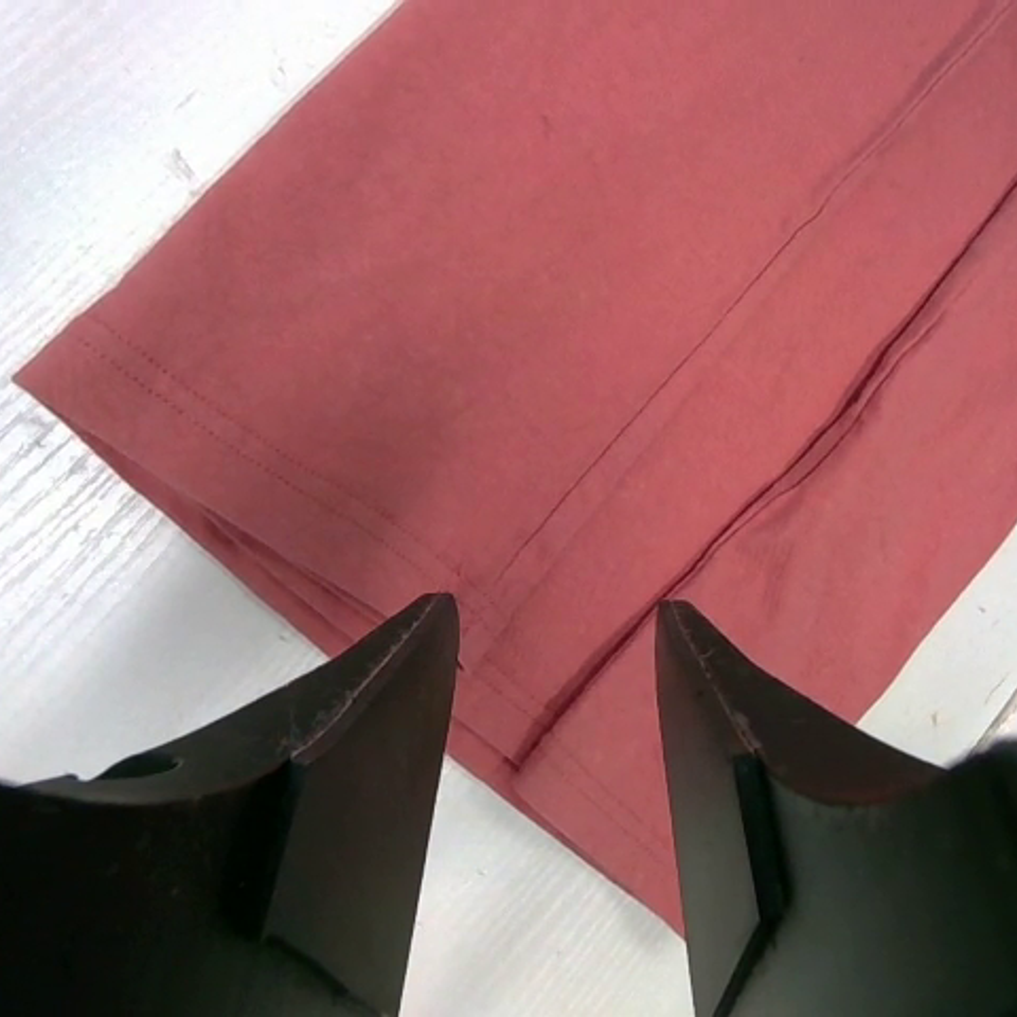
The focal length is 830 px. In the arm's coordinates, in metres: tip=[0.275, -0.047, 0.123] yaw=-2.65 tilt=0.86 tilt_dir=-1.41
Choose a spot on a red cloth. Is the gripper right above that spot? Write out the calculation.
Red cloth: at (592, 308)
Spot straight below the gripper: (444, 551)
Gap right in the picture ≈ 0.045 m
Gap up in the picture ≈ 0.073 m
Picture right, in the arm's axes = (cos(yaw), sin(yaw)) = (cos(-2.65), sin(-2.65)) = (-0.882, -0.472)
Picture up, in the arm's axes = (-sin(yaw), cos(yaw)) = (0.472, -0.882)
Move = gap right · picture right + gap up · picture up = 0.045 · (-0.882, -0.472) + 0.073 · (0.472, -0.882) = (-0.005, -0.086) m
Goal = tip + move = (0.275, -0.047) + (-0.005, -0.086) = (0.270, -0.133) m
Distance to move = √((-0.005)² + (-0.086)²) = 0.086 m
Lined up (within 0.02 m)? 0.086 ≥ 0.02, so no
